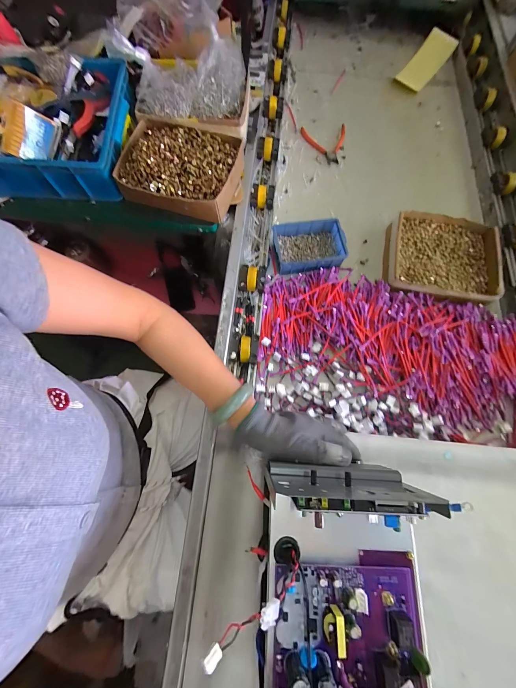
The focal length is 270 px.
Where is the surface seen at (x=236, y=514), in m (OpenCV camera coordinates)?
(-0.031, 0.243, 0.388)

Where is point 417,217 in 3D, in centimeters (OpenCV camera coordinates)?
(34.9, -27.6, 59.4)

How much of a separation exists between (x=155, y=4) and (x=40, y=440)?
1037 mm

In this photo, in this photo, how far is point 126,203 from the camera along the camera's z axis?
55.5 cm

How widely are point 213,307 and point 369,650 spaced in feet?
2.671

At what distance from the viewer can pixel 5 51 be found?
56.7 centimetres

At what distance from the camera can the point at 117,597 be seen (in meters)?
0.423

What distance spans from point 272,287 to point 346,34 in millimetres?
969

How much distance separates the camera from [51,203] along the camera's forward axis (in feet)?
1.809

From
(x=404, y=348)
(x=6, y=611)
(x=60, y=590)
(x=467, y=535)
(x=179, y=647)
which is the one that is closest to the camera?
(x=6, y=611)

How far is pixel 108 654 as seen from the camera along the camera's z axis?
0.784 meters

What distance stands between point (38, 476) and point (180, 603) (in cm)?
29.6

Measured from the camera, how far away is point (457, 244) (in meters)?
0.583

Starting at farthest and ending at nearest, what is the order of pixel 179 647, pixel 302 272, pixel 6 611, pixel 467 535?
pixel 302 272, pixel 467 535, pixel 179 647, pixel 6 611

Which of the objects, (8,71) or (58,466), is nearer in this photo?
(58,466)

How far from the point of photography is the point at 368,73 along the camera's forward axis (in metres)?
0.819

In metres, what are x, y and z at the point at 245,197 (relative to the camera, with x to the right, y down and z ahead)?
(-0.027, -0.308, 0.570)

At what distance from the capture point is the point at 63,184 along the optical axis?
0.524m

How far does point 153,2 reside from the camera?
674 millimetres

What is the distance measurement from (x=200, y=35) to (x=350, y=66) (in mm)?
471

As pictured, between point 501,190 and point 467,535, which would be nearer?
point 467,535

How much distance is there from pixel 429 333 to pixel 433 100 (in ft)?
2.204

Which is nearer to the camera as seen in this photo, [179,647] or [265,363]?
[179,647]
